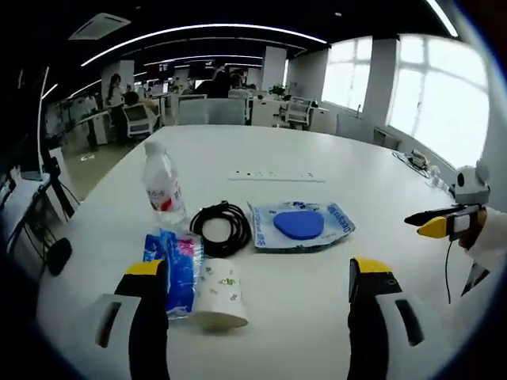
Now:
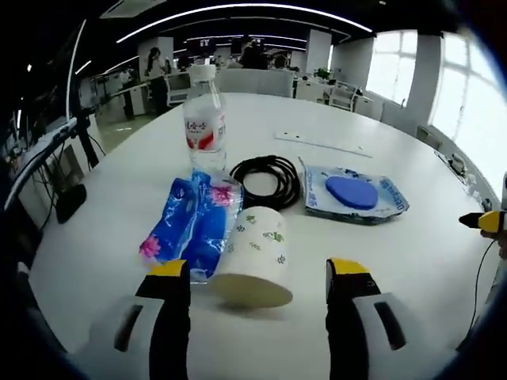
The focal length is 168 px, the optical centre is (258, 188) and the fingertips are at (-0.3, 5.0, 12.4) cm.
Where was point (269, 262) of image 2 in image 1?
[225, 301]
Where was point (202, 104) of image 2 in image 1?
[159, 177]
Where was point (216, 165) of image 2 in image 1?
[178, 220]
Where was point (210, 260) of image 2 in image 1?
[187, 299]
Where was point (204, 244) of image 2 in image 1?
[181, 287]
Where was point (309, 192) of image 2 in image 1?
[257, 234]
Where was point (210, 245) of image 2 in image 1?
[185, 288]
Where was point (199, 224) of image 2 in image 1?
[173, 273]
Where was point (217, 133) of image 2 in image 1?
[174, 197]
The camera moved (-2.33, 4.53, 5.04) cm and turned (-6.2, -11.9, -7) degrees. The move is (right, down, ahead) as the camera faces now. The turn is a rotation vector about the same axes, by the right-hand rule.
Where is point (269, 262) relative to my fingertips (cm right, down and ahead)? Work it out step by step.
Match in image 1: (225, 301)
Lens distortion: too large to triangulate
Depth by eye ~ 10.4 cm
Right of the camera ~ 0.7 cm
Down from the camera ~ 4.9 cm
From the fingertips = (right, down, depth) - fingertips = (0.7, 4.9, 10.4) - (-0.3, 5.0, 12.4) = (1.0, -0.1, -2.0) cm
Would closing now pinch that exact spot? yes
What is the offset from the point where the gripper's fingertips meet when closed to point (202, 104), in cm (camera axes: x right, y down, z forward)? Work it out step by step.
Match in image 1: (159, 177)
Lens distortion: too large to triangulate
Depth by eye ~ 17.7 cm
Right of the camera ~ -6.8 cm
Down from the camera ~ -10.2 cm
From the fingertips = (right, down, depth) - fingertips = (-6.8, -10.2, 17.7) - (-0.3, 5.0, 12.4) = (-6.5, -15.2, 5.3) cm
Would closing now pinch that exact spot? no
